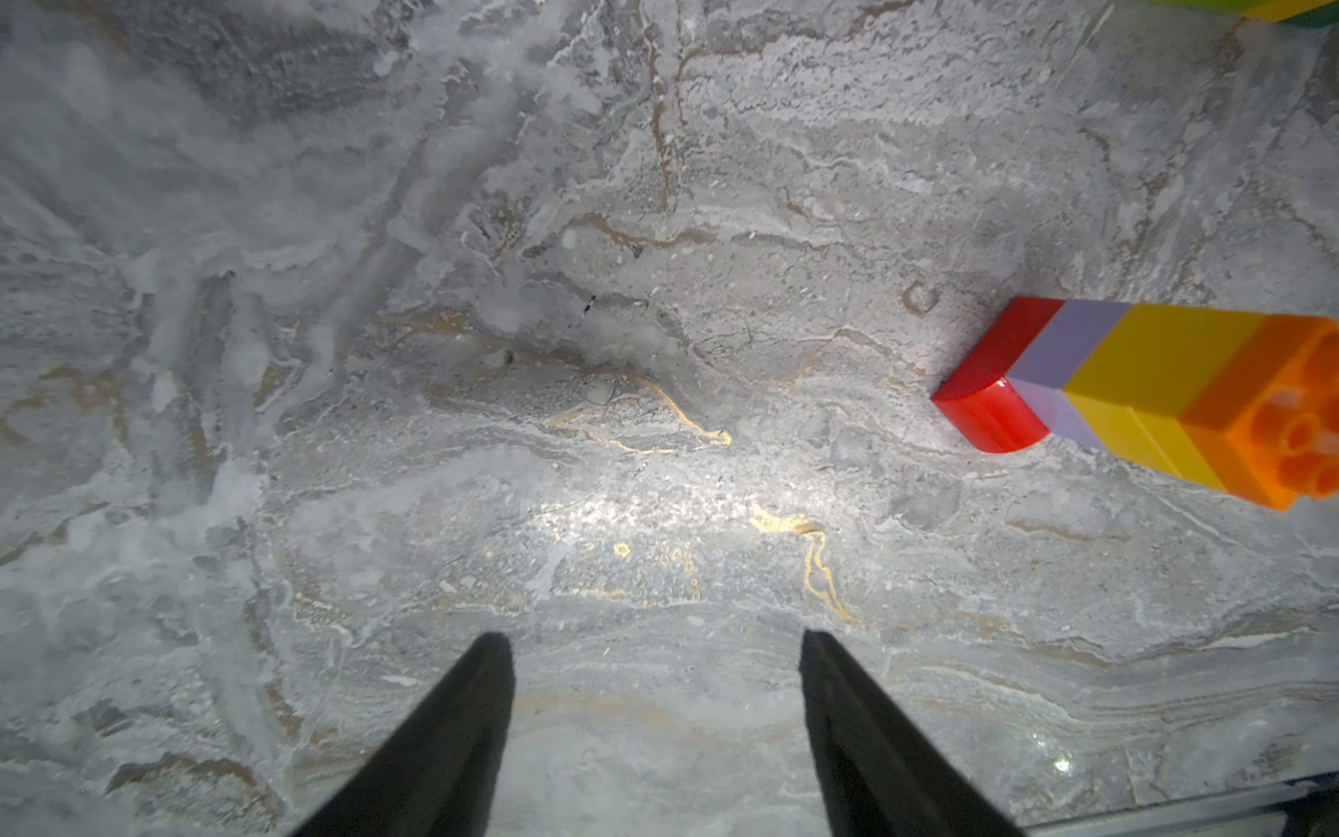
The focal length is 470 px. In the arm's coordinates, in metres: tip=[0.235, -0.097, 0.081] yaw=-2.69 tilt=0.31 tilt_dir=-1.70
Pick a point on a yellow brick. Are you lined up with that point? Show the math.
Yellow brick: pixel (1169, 347)
Going straight down, the gripper lands at: (623, 504)
Gap right in the picture ≈ 0.138 m
Gap up in the picture ≈ 0.055 m
Picture right, in the arm's axes = (cos(yaw), sin(yaw)) = (cos(-2.69), sin(-2.69)) = (-0.900, -0.436)
Picture up, in the arm's axes = (-sin(yaw), cos(yaw)) = (0.436, -0.900)
Move = gap right * picture right + gap up * picture up = 0.138 * (-0.900, -0.436) + 0.055 * (0.436, -0.900) = (-0.100, -0.110) m
New position = tip + move = (0.235, -0.097) + (-0.100, -0.110) = (0.135, -0.207) m
Length of the move = sqrt((-0.100)^2 + (-0.110)^2) = 0.149 m
Lined up (within 0.02 m)? 0.149 >= 0.02, so no
